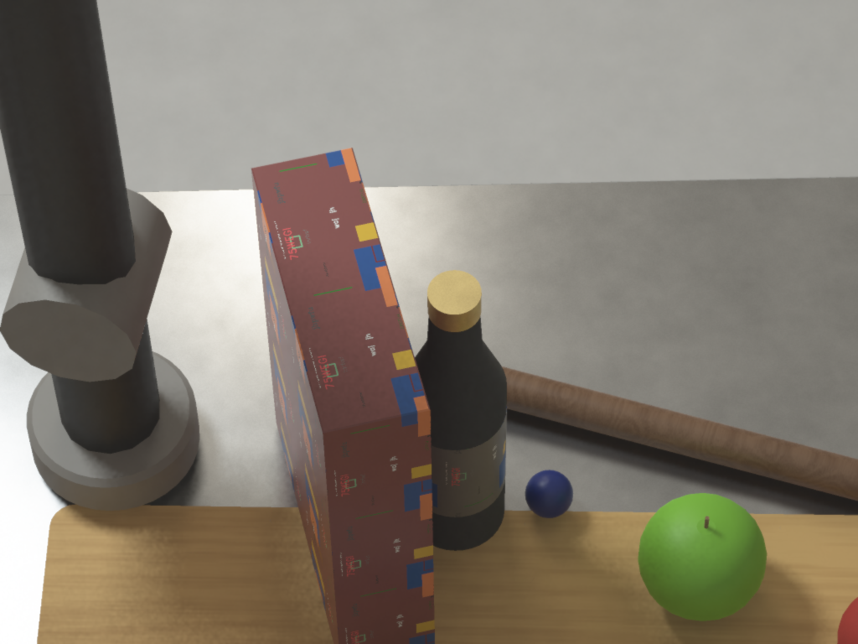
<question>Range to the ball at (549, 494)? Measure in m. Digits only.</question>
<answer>1.81</answer>
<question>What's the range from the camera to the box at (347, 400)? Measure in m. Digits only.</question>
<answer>1.57</answer>
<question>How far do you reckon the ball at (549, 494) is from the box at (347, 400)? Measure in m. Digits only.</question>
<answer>0.28</answer>
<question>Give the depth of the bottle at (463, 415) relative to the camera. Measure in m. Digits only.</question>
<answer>1.70</answer>
